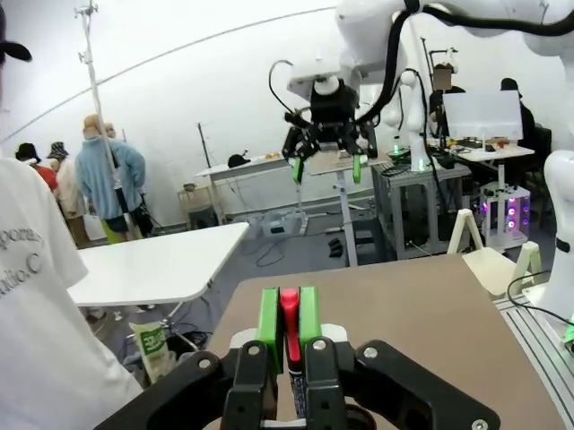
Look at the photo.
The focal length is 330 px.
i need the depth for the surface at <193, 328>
228.7cm.
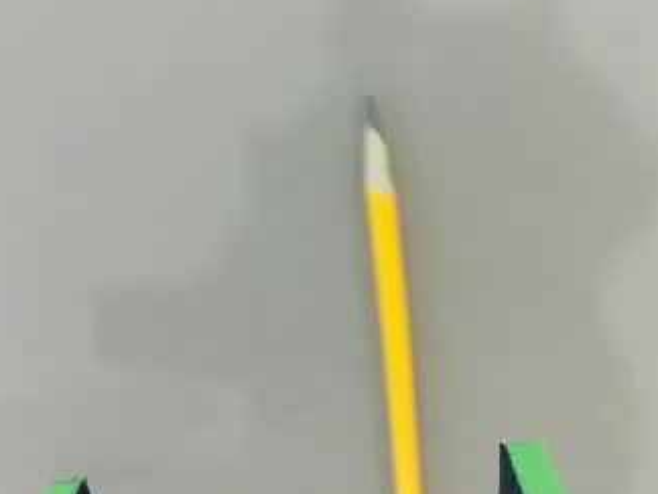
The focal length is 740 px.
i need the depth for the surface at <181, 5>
20.5cm.
